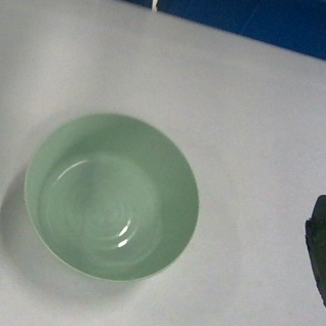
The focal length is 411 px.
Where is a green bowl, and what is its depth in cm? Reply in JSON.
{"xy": [111, 195], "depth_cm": 31.8}
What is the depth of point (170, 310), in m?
0.280
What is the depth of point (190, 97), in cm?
39.0
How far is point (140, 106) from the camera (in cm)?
37.2
